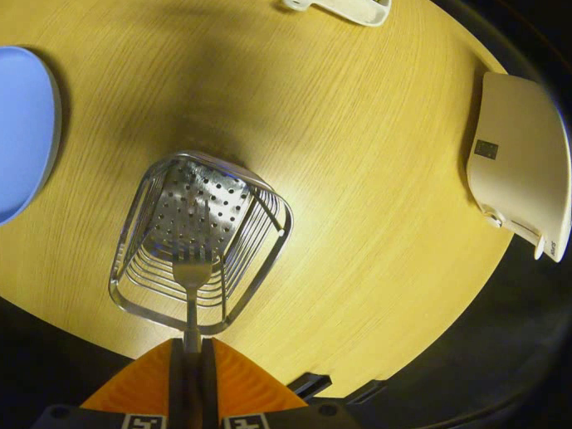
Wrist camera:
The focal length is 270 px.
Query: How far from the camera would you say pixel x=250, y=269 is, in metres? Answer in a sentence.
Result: Pixel x=250, y=269 has a depth from the camera of 0.242 m.
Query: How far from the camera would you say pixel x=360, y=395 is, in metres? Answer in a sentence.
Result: Pixel x=360, y=395 has a depth from the camera of 0.360 m.
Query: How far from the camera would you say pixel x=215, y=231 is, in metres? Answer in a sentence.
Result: Pixel x=215, y=231 has a depth from the camera of 0.212 m.
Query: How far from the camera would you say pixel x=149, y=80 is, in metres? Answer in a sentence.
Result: Pixel x=149, y=80 has a depth from the camera of 0.176 m.
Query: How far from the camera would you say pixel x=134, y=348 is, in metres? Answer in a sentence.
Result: Pixel x=134, y=348 has a depth from the camera of 0.255 m.
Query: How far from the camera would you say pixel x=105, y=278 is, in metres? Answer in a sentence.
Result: Pixel x=105, y=278 has a depth from the camera of 0.219 m.
